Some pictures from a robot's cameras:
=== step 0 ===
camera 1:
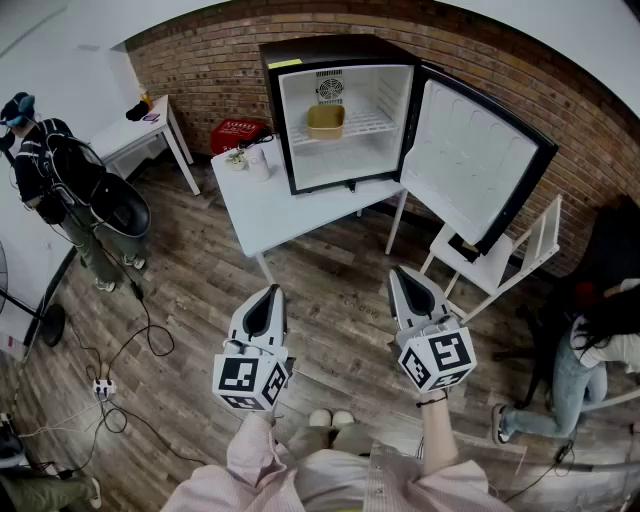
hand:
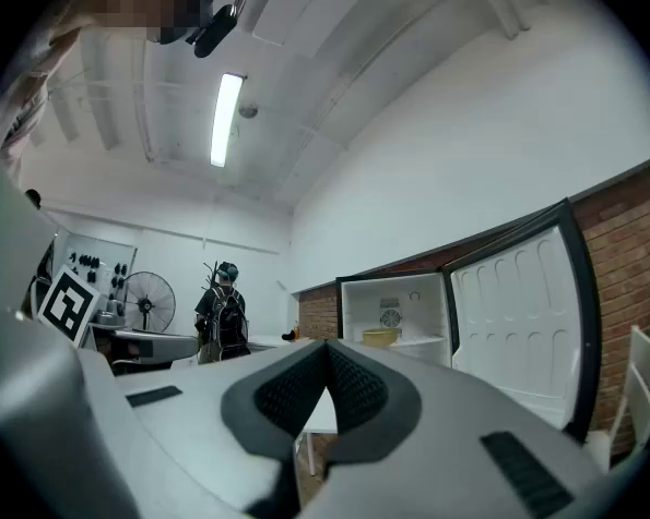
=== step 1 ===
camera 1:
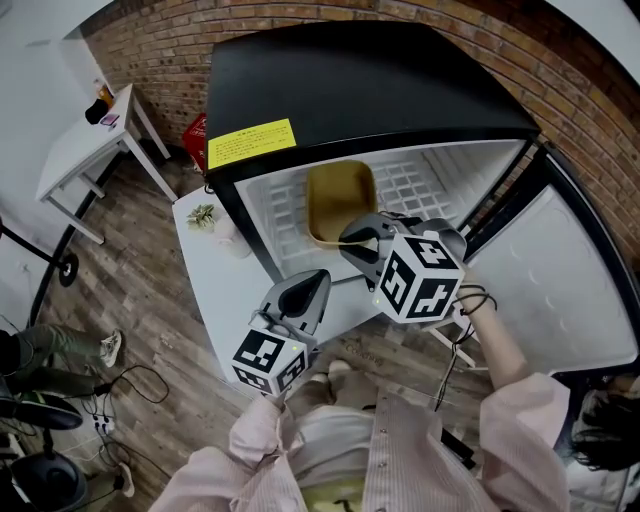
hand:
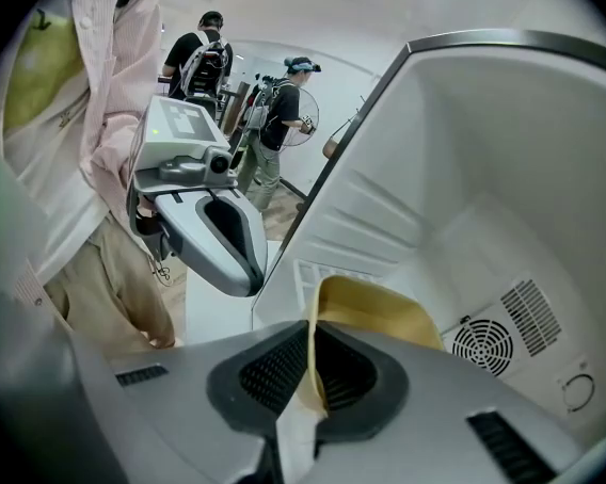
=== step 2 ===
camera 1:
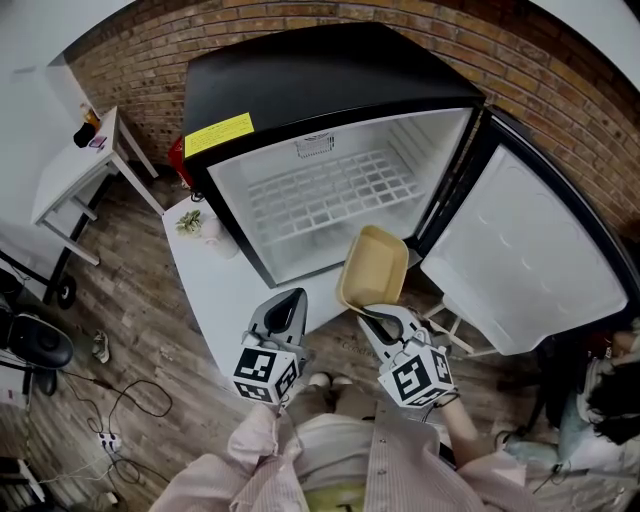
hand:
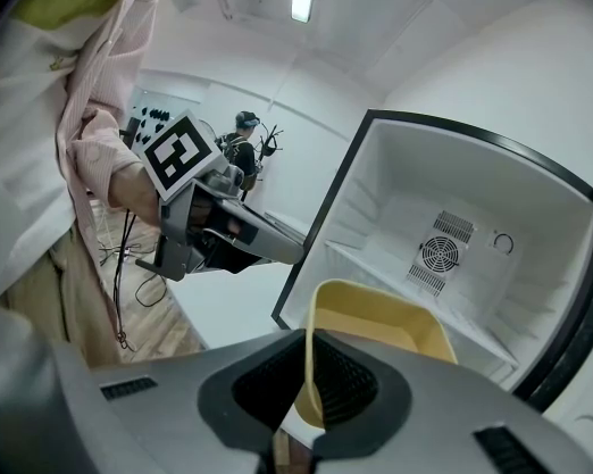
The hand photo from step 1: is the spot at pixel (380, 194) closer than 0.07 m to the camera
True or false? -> False.
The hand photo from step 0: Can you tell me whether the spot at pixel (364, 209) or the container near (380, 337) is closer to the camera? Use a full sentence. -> Looking at the spot at pixel (364, 209) and the container near (380, 337), what sits nearer the lens is the container near (380, 337).
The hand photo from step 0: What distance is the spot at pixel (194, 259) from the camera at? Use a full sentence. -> Seen from the camera, the spot at pixel (194, 259) lies at a depth of 2.07 m.
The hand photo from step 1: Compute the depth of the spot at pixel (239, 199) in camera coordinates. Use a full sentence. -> The spot at pixel (239, 199) has a depth from the camera of 0.16 m.
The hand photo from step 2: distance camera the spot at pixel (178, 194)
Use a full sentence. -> Measured from the camera, the spot at pixel (178, 194) is 0.13 m away.
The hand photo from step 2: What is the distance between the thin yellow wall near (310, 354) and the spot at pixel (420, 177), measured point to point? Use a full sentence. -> Going straight from the thin yellow wall near (310, 354) to the spot at pixel (420, 177) covers 0.41 m.
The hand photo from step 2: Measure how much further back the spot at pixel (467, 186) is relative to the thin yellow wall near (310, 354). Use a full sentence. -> Relative to the camera, the spot at pixel (467, 186) is deeper than the thin yellow wall near (310, 354) by 0.14 m.
